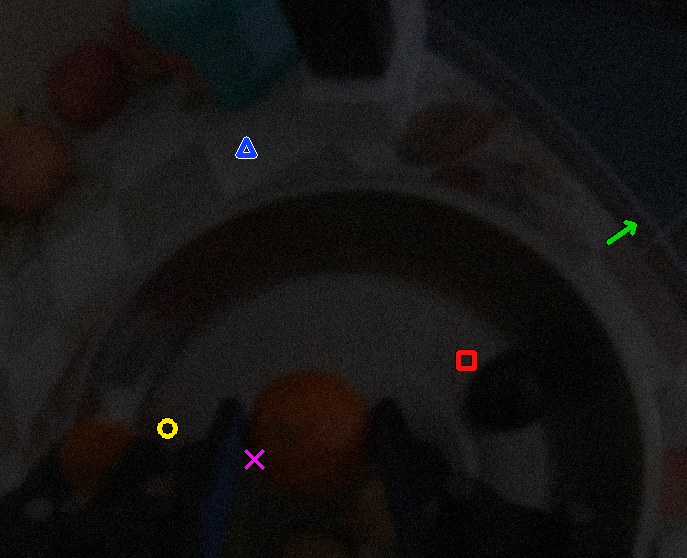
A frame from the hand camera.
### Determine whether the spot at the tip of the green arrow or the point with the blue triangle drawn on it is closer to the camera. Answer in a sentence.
The nearer to the camera, of the spot at the tip of the green arrow and the point with the blue triangle drawn on it, is the spot at the tip of the green arrow.

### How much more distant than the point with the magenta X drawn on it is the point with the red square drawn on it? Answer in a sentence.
Relative to the point with the magenta X drawn on it, the point with the red square drawn on it is further back by 3.8 cm.

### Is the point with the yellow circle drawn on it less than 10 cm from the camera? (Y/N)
N

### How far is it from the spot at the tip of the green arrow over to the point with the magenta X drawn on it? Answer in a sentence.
The vector from the spot at the tip of the green arrow to the point with the magenta X drawn on it has a length of 18.4 cm.

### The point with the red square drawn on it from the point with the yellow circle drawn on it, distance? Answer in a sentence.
The estimated distance from the point with the yellow circle drawn on it to the point with the red square drawn on it is 13.4 cm.

